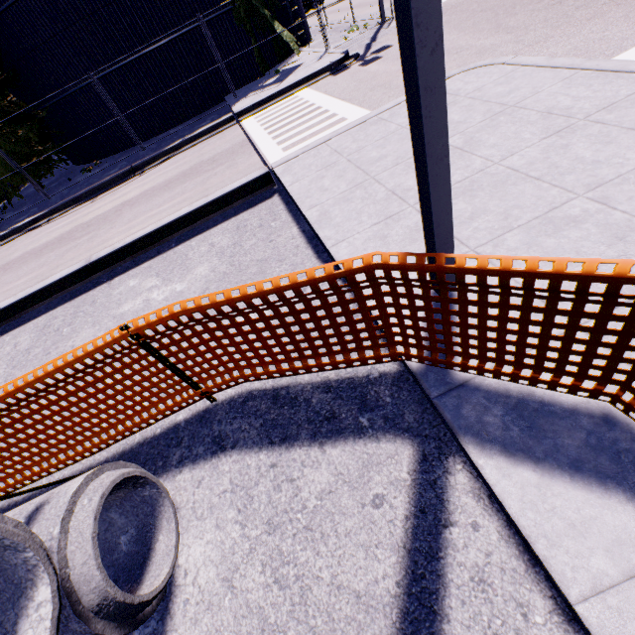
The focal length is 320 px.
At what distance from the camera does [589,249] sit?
2.85m

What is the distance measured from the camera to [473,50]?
8.41m

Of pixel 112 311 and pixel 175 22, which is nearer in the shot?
pixel 112 311

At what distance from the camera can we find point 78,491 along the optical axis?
82.3 inches

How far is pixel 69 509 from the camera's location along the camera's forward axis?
1.98 meters

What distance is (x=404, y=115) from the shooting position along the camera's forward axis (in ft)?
21.0

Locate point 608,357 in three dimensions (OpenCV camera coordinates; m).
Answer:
(1.68, 0.23, 1.83)

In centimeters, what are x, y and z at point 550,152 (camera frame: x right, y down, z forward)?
(291, -207, 397)

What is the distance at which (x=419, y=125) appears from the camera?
6.67ft

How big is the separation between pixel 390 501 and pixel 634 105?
5563 millimetres

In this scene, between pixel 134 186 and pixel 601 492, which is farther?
pixel 134 186

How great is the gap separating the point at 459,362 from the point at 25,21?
21.6 m

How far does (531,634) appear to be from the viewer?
1.64 m

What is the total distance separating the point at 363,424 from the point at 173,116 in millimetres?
19017

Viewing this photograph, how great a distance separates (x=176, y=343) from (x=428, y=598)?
2525 millimetres

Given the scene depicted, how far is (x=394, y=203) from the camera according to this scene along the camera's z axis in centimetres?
442

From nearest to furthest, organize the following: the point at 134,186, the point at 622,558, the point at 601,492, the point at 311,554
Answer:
the point at 622,558, the point at 601,492, the point at 311,554, the point at 134,186

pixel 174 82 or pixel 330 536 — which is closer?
pixel 330 536

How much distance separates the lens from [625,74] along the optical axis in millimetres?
4543

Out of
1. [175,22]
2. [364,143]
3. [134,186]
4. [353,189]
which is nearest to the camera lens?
[353,189]

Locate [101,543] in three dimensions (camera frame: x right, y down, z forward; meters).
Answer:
(-1.80, 1.88, 2.65)

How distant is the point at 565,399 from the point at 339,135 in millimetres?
6683

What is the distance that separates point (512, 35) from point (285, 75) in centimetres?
956
